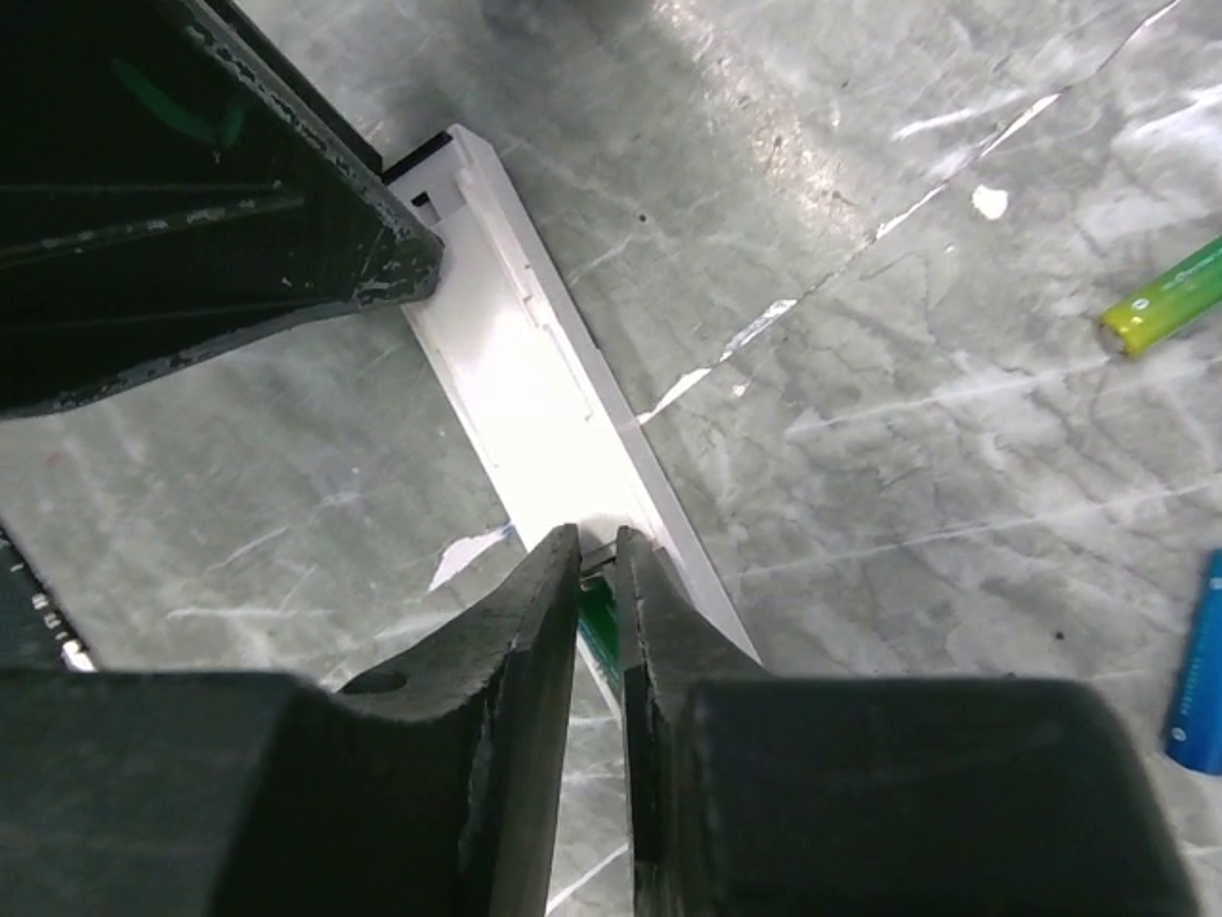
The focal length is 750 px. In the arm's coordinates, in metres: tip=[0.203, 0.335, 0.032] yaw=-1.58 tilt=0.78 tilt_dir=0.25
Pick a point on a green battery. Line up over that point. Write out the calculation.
Green battery: pixel (596, 633)
Where the gripper would land: (601, 544)
Error right in the picture ~ -0.001 m
Error up in the picture ~ -0.019 m
Picture right, in the arm's axes = (cos(yaw), sin(yaw)) = (cos(-1.58), sin(-1.58)) = (-0.009, -1.000)
Picture up, in the arm's axes = (-sin(yaw), cos(yaw)) = (1.000, -0.009)
Move = error right * picture right + error up * picture up = -0.001 * (-0.009, -1.000) + (-0.019) * (1.000, -0.009) = (-0.019, 0.001) m
Target = tip + move = (0.203, 0.335) + (-0.019, 0.001) = (0.184, 0.336) m
Distance to move = sqrt((-0.019)**2 + 0.001**2) = 0.019 m
Already lined up (within 0.02 m)? 0.019 < 0.02, so yes
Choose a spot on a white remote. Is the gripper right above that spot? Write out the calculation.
White remote: pixel (537, 365)
Where the gripper would land: (601, 544)
Error right in the picture ~ -0.013 m
Error up in the picture ~ 0.036 m
Picture right, in the arm's axes = (cos(yaw), sin(yaw)) = (cos(-1.58), sin(-1.58)) = (-0.009, -1.000)
Picture up, in the arm's axes = (-sin(yaw), cos(yaw)) = (1.000, -0.009)
Move = error right * picture right + error up * picture up = -0.013 * (-0.009, -1.000) + 0.036 * (1.000, -0.009) = (0.036, 0.013) m
Target = tip + move = (0.203, 0.335) + (0.036, 0.013) = (0.239, 0.348) m
Distance to move = sqrt(0.036**2 + 0.013**2) = 0.038 m
Lined up (within 0.02 m)? 0.038 >= 0.02, so no
